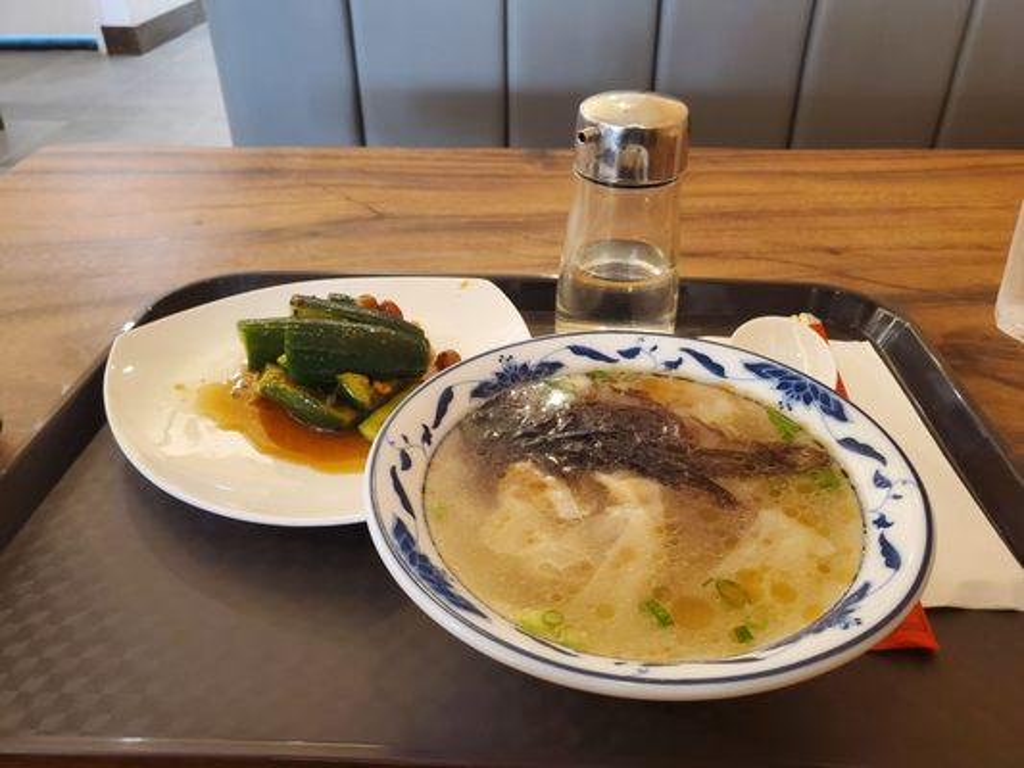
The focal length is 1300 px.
direct distance the smashed cucumber dish at (339,361)–the spot at pixel (848,260) (cm) = 31.4
camera depth of the spot at pixel (857,221) (cm) = 80.0
depth order the green vegetable piece at (352,352) vs the spot at pixel (773,210) - farther = spot at pixel (773,210)
